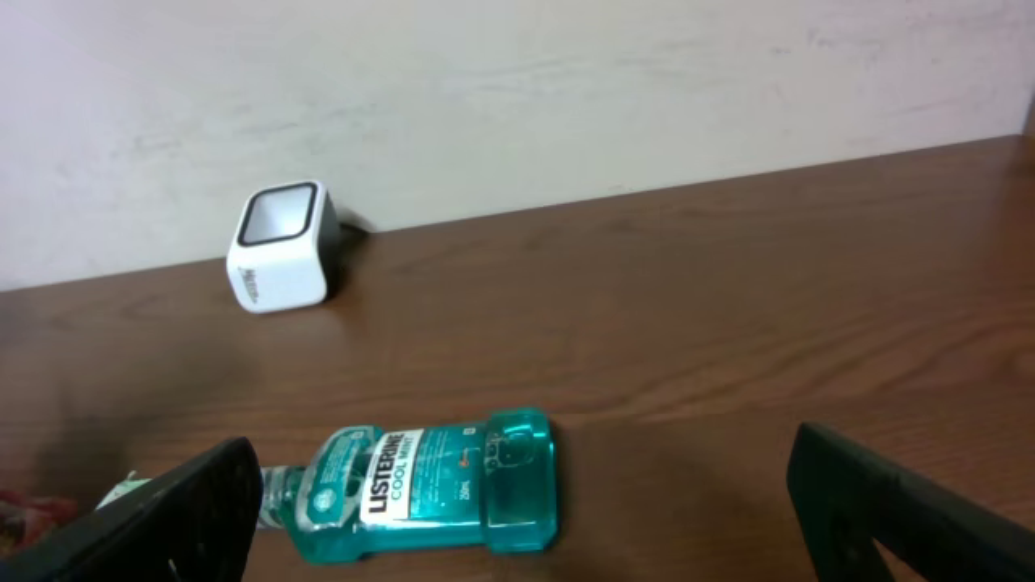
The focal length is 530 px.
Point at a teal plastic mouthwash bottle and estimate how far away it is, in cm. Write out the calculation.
Location: (443, 485)
Edge pixels: (403, 431), (410, 548)
Size in pixels = sqrt((410 - 403)^2 + (548 - 431)^2) = 117 px
Physical size ≈ 5.9 cm
Depth = focal length * physical size / size in pixels = 530 * 5.9 / 117 = 26.7 cm
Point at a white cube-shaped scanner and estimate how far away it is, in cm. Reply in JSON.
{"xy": [285, 248], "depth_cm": 47.0}
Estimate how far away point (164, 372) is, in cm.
44.2
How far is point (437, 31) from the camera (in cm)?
50.6
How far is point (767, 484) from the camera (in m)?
0.264
